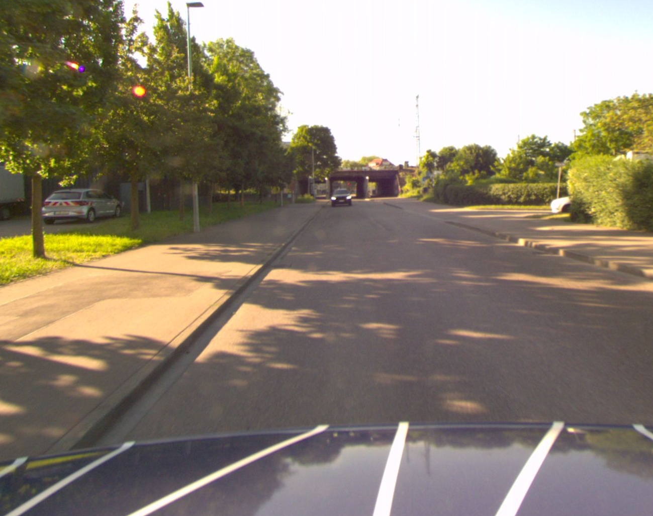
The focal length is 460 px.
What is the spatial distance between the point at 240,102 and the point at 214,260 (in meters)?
17.2

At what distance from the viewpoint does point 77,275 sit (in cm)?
1040

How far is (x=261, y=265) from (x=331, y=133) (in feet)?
214

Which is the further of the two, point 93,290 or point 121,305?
point 93,290

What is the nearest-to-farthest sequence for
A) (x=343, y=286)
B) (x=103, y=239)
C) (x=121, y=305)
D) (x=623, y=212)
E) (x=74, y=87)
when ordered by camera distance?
(x=74, y=87)
(x=121, y=305)
(x=343, y=286)
(x=623, y=212)
(x=103, y=239)

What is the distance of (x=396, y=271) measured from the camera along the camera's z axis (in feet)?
30.2

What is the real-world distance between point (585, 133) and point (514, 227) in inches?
2113

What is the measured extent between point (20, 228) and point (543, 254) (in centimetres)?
2023

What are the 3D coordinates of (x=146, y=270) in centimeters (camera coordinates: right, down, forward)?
(-363, 19, 1058)

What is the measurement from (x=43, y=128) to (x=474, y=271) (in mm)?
6831

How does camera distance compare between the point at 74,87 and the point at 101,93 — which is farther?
the point at 101,93

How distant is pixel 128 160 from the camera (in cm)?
1722

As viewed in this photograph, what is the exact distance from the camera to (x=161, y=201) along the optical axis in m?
27.3

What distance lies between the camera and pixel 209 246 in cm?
1462

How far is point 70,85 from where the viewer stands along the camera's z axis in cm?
674

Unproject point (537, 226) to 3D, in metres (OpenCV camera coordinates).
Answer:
(7.05, -0.99, 14.15)

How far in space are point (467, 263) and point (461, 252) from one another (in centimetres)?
159

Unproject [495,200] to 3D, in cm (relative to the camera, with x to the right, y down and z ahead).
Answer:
(1288, -423, 3241)

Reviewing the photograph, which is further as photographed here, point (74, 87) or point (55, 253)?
point (55, 253)

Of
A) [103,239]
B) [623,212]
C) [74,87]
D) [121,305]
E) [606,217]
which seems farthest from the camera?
[103,239]

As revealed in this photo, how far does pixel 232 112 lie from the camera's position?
2407 cm

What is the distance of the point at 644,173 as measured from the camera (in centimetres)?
1111

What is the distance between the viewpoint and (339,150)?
7352cm
